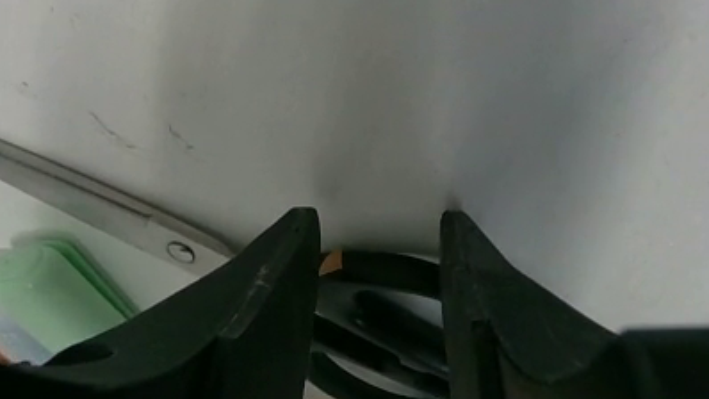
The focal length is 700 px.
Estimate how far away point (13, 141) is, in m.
0.161
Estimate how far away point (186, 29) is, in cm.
12.9
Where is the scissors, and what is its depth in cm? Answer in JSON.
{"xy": [376, 335], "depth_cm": 16.0}
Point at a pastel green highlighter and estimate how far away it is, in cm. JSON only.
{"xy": [61, 298], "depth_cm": 17.7}
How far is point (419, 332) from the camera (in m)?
0.162
